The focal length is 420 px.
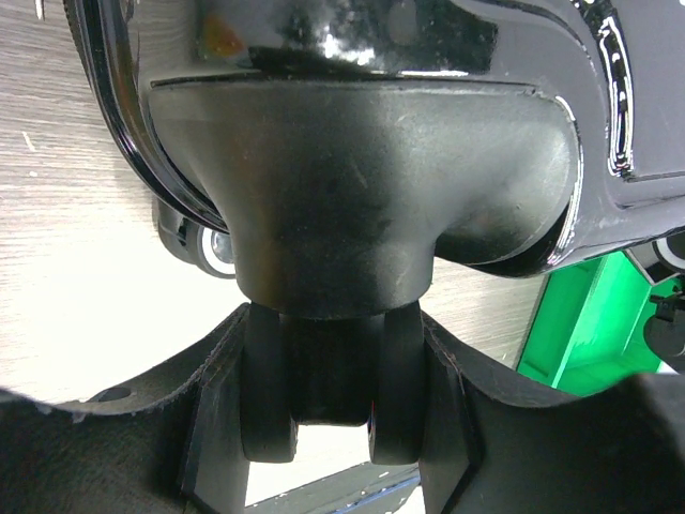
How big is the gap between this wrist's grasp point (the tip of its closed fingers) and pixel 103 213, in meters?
0.189

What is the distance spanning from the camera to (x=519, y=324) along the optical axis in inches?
22.05

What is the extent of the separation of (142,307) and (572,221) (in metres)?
0.274

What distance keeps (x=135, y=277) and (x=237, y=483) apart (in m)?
0.222

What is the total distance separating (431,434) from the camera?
0.310ft

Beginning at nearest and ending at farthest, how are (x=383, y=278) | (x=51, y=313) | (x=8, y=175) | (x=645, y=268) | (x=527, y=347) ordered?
(x=383, y=278)
(x=8, y=175)
(x=51, y=313)
(x=645, y=268)
(x=527, y=347)

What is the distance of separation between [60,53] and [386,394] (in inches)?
9.73

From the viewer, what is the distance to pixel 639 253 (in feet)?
1.173

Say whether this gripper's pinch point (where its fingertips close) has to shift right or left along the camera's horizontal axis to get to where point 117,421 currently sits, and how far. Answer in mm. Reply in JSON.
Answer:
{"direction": "left", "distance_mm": 22}

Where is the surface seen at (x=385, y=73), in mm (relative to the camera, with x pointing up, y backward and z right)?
(31, -70, 7)

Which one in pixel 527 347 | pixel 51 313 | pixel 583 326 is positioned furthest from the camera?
pixel 583 326

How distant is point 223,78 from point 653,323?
514 millimetres

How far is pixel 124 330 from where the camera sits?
0.952ft

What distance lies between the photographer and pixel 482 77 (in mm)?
76

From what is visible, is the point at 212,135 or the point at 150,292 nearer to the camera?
the point at 212,135

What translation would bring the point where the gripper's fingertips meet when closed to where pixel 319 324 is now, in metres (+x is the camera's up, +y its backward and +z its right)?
(0.001, 0.042, -0.003)

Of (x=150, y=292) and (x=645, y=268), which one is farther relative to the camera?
(x=645, y=268)

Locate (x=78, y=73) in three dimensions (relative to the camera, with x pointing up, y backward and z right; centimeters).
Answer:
(10.3, -23.0, -14.7)

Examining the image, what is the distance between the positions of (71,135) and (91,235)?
0.060 meters

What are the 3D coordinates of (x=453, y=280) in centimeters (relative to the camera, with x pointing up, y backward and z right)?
(-2.2, -45.7, 11.9)

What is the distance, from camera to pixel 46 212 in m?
0.243

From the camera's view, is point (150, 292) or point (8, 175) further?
point (150, 292)

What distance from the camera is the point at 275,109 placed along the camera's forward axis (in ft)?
0.239

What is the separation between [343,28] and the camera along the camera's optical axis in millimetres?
66

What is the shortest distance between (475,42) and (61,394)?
1.070 ft

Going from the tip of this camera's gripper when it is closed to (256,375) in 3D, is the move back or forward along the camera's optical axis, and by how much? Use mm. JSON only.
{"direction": "back", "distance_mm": 40}

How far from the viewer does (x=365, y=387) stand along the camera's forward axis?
112 mm
